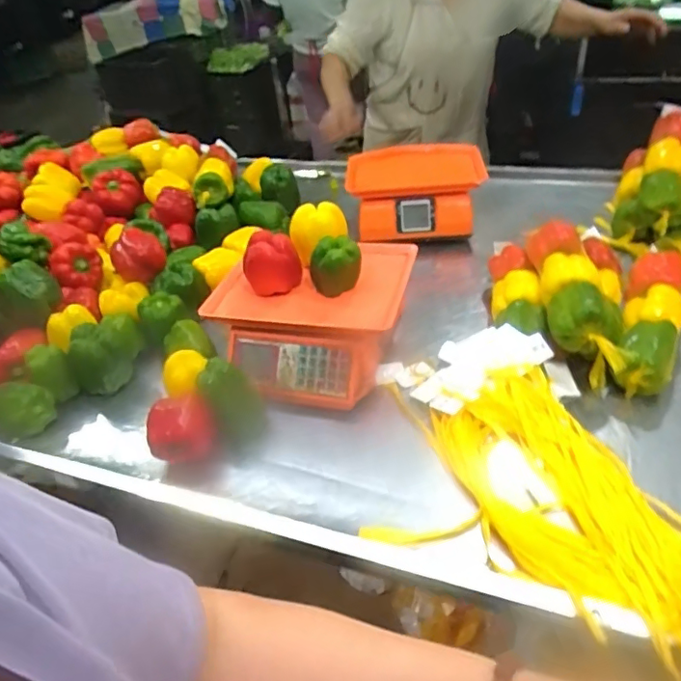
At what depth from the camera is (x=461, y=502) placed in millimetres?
645

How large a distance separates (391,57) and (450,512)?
1336 mm

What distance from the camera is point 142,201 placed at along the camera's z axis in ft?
3.91

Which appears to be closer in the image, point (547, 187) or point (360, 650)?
point (360, 650)

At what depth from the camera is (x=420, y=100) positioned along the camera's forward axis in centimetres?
155.6

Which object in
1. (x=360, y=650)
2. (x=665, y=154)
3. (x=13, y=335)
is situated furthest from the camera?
(x=665, y=154)

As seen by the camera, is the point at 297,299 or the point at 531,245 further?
the point at 531,245

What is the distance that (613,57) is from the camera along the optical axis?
1422 millimetres

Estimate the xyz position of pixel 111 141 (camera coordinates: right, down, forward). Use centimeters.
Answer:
(-56.3, -48.9, 135.1)

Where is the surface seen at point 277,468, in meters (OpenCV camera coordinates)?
(-0.083, 0.168, 0.713)

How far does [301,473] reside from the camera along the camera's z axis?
0.70 meters

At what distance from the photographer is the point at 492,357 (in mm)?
758

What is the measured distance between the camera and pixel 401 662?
0.32m

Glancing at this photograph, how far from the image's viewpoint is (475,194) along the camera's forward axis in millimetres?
1340

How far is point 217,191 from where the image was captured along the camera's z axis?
3.660 feet

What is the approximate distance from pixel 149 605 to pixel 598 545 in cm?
48.4

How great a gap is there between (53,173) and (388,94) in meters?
0.91

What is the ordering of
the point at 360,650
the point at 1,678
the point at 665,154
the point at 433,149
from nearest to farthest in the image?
the point at 1,678 < the point at 360,650 < the point at 665,154 < the point at 433,149

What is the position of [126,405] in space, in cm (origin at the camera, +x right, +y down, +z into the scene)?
(-33.2, 10.1, 84.5)

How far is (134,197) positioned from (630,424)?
1042 millimetres

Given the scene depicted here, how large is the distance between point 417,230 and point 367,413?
48.0 centimetres

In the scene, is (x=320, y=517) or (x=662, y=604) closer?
(x=662, y=604)

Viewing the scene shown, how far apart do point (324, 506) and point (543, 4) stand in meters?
1.45
